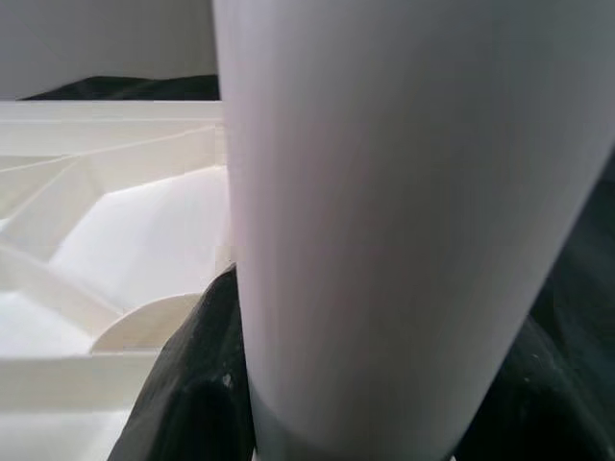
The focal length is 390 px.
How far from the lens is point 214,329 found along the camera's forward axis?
0.06 m

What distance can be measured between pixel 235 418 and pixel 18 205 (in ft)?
0.72

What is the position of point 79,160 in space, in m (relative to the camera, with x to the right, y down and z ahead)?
(-0.139, -0.041, 0.237)

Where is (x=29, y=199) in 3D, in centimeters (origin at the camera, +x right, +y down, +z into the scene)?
(-15.6, -1.6, 21.8)

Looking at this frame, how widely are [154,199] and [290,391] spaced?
21.0 cm

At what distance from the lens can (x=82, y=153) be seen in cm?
24.1

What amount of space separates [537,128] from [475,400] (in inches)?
1.53

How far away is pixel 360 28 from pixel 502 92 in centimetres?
1.6

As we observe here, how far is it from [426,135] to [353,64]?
1.1 centimetres

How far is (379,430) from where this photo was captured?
55 mm

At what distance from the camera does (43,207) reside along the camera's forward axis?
0.706 feet

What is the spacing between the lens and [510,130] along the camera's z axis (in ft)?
0.14

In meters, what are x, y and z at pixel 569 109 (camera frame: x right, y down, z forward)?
(0.028, -0.013, 0.041)

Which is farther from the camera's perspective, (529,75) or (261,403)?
(261,403)

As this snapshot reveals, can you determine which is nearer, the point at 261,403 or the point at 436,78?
the point at 436,78

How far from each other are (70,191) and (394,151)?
0.24 m

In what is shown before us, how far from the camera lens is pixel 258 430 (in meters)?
0.06

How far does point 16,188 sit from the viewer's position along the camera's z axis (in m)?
0.22

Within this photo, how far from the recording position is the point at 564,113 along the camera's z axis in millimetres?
41

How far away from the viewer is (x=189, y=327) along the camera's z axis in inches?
2.46
